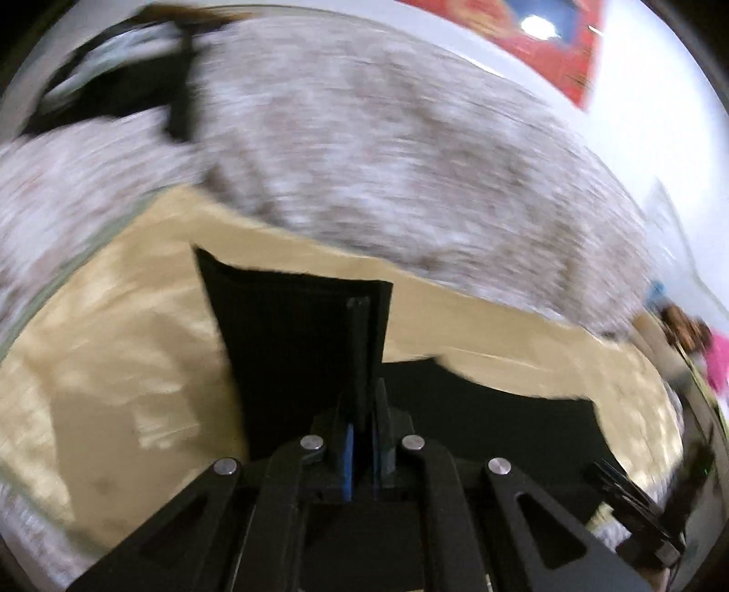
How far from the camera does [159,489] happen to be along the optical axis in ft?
0.38

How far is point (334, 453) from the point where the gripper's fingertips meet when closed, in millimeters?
56

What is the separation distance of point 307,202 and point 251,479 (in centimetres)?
46.0

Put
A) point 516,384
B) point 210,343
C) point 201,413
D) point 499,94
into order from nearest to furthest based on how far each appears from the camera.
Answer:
point 201,413 → point 210,343 → point 516,384 → point 499,94

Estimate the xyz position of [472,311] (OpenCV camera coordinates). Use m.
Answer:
(0.195, -0.002, 0.460)

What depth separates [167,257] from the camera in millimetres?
276

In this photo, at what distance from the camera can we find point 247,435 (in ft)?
0.59

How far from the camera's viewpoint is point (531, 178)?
42.4 centimetres

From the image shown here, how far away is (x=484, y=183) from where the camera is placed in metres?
0.45

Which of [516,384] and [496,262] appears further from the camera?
[496,262]

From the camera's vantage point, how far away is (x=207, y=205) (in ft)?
1.21

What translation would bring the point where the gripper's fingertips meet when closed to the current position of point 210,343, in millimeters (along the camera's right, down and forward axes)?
(-138, -7, 101)

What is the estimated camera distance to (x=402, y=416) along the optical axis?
3.70 inches

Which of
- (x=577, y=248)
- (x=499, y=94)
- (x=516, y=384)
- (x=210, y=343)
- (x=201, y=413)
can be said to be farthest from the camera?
(x=577, y=248)

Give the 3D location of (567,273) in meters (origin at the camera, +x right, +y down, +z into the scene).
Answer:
(0.519, -0.098, 0.558)

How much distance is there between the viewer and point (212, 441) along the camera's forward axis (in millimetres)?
165

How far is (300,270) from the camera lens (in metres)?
0.38

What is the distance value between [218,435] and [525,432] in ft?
1.01

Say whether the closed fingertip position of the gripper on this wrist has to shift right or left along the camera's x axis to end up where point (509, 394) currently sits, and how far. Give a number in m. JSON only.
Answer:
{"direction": "right", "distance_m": 0.186}

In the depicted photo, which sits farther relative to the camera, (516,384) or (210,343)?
(516,384)

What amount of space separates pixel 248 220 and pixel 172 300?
0.729 ft

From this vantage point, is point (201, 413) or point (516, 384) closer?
point (201, 413)

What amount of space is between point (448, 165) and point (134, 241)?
518 mm

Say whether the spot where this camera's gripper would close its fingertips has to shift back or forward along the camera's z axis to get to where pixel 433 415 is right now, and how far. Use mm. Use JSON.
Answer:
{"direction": "forward", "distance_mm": 114}

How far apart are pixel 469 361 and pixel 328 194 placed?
0.35m

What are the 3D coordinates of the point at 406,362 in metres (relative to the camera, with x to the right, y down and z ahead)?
(0.051, 0.054, 0.299)

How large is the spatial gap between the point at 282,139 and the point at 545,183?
503 millimetres
